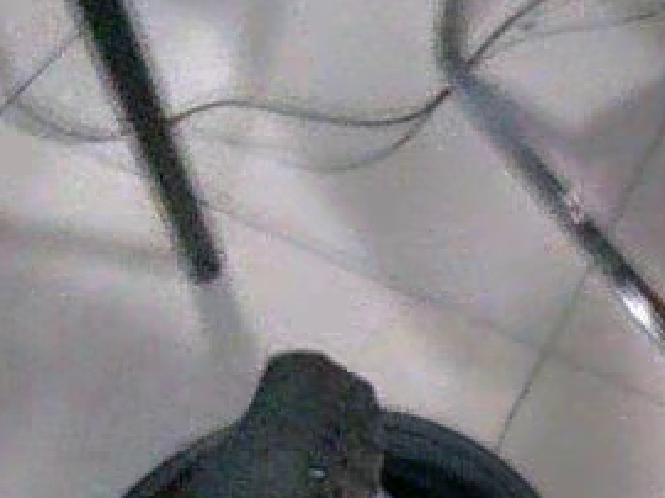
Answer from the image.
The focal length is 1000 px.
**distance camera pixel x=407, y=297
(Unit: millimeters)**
823 mm.

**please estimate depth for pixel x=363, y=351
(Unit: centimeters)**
80.1 cm.

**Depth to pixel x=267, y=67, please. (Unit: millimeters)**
966 mm.

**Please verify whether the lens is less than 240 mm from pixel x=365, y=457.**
Yes.

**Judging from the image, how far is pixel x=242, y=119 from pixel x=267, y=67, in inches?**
2.5 in.

